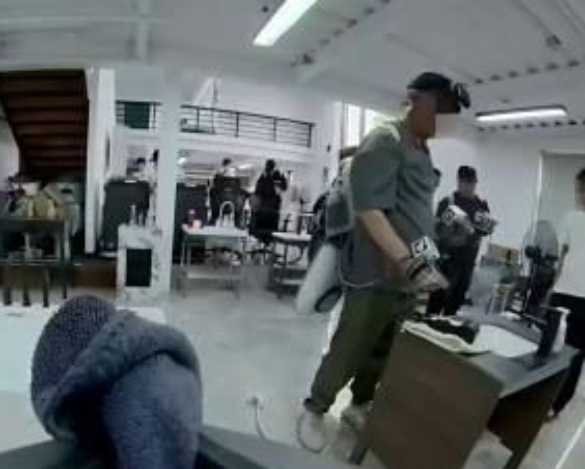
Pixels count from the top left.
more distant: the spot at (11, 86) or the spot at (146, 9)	spot at (11, 86)
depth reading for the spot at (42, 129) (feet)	12.3
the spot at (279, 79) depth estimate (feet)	13.4
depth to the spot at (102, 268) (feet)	10.7
